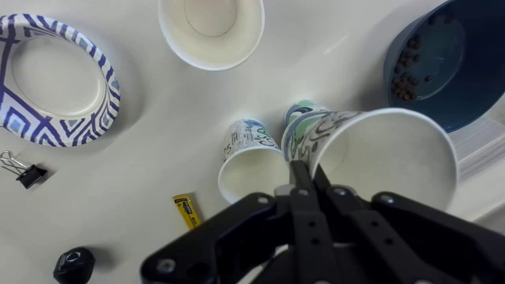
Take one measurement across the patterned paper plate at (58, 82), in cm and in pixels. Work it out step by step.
True size ≈ 14.7 cm
Opposite edges: (59, 22), (59, 146)
Size in pixels = 146 − 22 = 124 px
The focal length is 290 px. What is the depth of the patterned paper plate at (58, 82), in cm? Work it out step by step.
Distance = focal length × true size ÷ size in pixels = 290 × 14.7 ÷ 124 = 34.4 cm
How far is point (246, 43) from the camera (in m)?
0.275
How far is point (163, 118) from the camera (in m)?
0.400
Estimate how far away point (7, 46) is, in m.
0.320
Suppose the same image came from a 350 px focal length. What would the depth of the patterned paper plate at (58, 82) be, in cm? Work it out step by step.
Distance = focal length × true size ÷ size in pixels = 350 × 14.7 ÷ 124 = 41.5 cm
